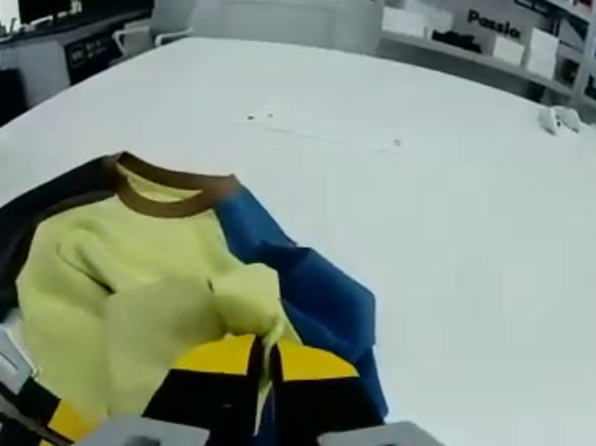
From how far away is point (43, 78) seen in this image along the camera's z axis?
1.569 m

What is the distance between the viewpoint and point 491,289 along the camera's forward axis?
0.915 feet

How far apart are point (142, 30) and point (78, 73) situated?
55.1 cm

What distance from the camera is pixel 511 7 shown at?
1810mm

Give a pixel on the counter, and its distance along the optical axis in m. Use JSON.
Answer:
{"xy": [492, 219], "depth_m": 0.359}

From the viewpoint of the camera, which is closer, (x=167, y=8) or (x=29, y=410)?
(x=29, y=410)

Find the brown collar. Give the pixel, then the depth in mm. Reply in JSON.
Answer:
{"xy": [169, 188], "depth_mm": 335}

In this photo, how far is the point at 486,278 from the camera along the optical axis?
289mm

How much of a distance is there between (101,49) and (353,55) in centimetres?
184.2

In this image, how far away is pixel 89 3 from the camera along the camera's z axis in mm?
2392

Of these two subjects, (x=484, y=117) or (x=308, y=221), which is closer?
(x=308, y=221)

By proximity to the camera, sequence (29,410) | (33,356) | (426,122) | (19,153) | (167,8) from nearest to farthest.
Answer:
(29,410) → (33,356) → (19,153) → (426,122) → (167,8)

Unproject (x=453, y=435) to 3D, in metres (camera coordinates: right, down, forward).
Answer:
(0.111, 0.149, 0.177)

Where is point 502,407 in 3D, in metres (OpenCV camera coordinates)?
(0.158, 0.143, 0.190)

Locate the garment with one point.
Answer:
(145, 282)

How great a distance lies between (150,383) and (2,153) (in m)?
0.497

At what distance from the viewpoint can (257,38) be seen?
3.414ft

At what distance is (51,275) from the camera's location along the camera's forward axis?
0.725 feet

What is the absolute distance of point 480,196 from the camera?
1.289ft

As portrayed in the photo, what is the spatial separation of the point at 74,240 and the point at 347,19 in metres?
2.601
